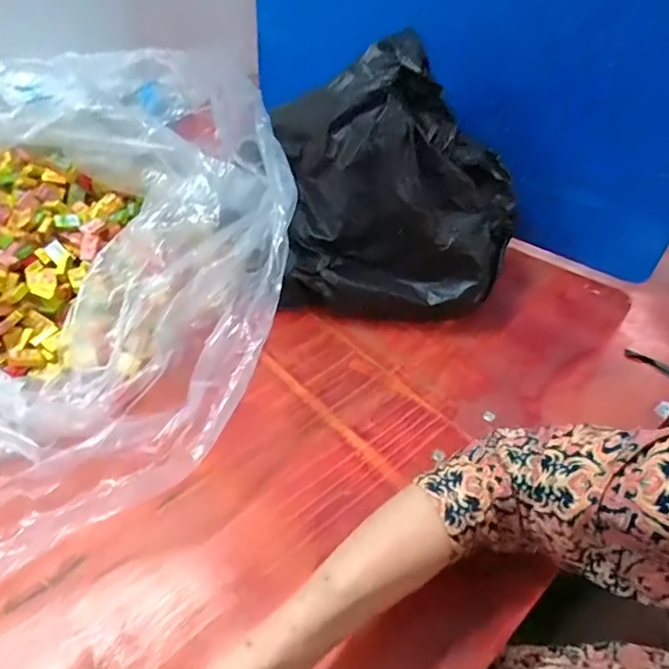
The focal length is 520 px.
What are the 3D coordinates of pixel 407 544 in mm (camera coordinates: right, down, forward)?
(40, 117, 289)

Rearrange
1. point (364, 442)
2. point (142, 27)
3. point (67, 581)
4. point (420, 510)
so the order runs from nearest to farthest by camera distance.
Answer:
point (420, 510)
point (67, 581)
point (364, 442)
point (142, 27)

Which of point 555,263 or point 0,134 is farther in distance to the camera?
point 555,263

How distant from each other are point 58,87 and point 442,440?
532 millimetres

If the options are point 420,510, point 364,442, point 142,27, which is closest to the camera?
point 420,510

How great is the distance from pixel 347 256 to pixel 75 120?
1.085 feet

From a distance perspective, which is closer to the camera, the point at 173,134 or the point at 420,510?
the point at 420,510

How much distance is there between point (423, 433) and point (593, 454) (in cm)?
17.6

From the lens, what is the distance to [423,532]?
295 millimetres

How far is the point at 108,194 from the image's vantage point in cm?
62.7

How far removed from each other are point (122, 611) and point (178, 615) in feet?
0.121

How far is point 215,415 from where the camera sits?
1.215 ft

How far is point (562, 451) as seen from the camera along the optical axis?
0.311 m

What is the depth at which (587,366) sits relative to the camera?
0.538 m

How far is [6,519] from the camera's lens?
14.32 inches

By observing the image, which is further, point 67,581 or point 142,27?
point 142,27

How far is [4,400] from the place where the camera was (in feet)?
1.347

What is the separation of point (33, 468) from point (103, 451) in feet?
0.157

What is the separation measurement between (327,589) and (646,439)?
0.186 meters

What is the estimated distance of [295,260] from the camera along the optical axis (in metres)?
0.533

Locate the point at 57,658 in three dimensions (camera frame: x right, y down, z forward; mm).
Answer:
(-172, 201, 323)

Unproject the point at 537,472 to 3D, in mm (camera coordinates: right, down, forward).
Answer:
(120, 82, 310)

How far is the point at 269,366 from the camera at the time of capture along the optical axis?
0.507 metres
